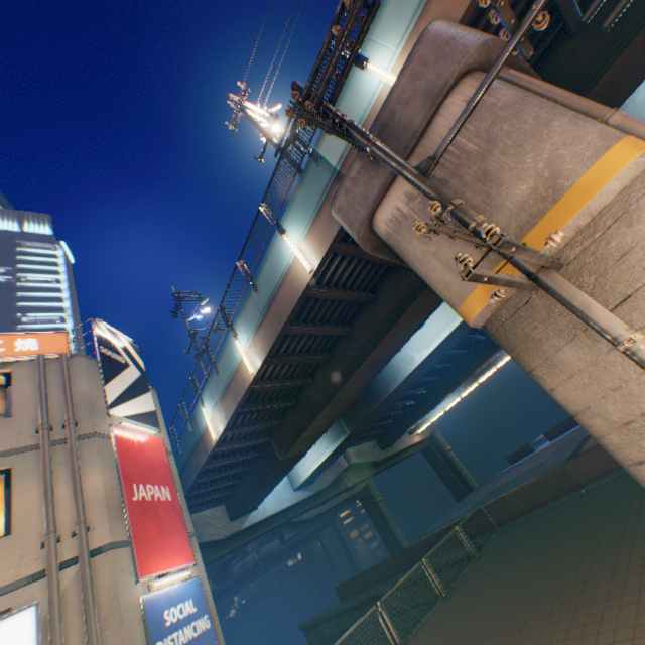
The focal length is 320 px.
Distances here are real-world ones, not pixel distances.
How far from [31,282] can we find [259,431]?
1819 inches

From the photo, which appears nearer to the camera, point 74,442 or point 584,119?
point 584,119

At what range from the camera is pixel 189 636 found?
8.25 meters

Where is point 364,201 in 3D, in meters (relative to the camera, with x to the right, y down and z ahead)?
(0.94, -2.72, 7.21)

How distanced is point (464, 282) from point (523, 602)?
7404mm

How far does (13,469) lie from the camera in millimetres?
7867

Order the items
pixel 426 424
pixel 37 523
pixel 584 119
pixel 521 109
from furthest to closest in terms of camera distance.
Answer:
pixel 426 424
pixel 37 523
pixel 521 109
pixel 584 119

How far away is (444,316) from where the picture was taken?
52.6 feet

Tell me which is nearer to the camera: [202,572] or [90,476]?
[90,476]

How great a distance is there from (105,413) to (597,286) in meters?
12.4

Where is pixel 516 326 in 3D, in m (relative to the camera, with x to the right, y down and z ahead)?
(3.09, 0.06, 5.14)

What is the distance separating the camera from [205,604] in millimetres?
9383

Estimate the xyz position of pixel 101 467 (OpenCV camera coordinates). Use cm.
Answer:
(-600, 392, 875)

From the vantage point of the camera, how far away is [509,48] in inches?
141

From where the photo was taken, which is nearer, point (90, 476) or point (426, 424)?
point (90, 476)

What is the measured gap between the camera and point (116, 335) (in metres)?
13.3

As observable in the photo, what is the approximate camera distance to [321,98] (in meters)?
5.71

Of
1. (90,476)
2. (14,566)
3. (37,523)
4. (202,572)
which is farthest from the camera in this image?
(202,572)

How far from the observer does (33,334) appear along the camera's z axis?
10.3m

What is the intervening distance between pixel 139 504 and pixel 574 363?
10949 millimetres

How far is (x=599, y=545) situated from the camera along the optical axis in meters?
7.41

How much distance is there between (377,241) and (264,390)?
9187 millimetres

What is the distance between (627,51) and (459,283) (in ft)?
23.4
